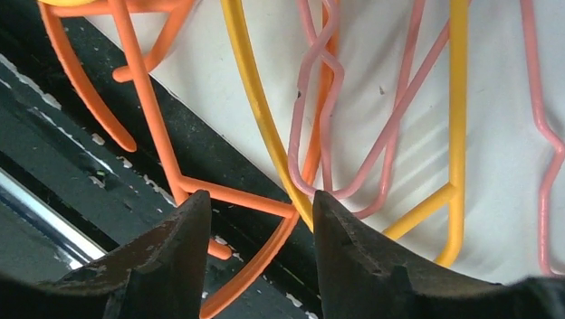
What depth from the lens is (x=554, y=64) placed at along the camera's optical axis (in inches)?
7.32

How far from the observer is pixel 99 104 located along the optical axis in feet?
0.598

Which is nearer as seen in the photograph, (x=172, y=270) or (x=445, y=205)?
(x=172, y=270)

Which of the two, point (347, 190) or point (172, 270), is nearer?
point (172, 270)

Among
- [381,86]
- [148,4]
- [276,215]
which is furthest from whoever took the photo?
[276,215]

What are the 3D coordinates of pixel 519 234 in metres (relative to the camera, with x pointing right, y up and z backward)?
(0.123, -0.039, -0.207)

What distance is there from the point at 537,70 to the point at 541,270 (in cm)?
10.6

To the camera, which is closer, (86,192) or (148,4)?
(148,4)

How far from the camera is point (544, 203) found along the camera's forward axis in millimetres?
201

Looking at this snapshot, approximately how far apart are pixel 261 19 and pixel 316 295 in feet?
0.496

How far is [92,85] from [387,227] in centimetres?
17.1

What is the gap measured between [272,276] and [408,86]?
0.399 feet

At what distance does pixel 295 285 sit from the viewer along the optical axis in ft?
0.717

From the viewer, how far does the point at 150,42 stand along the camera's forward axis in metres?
0.182

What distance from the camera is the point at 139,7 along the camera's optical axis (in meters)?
0.168

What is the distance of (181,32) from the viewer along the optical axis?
182 millimetres

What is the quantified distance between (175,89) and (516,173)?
17.5 centimetres

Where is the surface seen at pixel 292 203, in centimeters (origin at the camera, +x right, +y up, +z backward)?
(0.5, -2.2, -20.0)

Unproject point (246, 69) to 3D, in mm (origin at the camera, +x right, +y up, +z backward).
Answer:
(-15, 37, -158)

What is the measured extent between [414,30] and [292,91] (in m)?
0.062

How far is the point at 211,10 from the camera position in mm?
179

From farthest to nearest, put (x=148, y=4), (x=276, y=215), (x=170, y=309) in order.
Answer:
(x=276, y=215)
(x=148, y=4)
(x=170, y=309)

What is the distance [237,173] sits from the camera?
0.203m
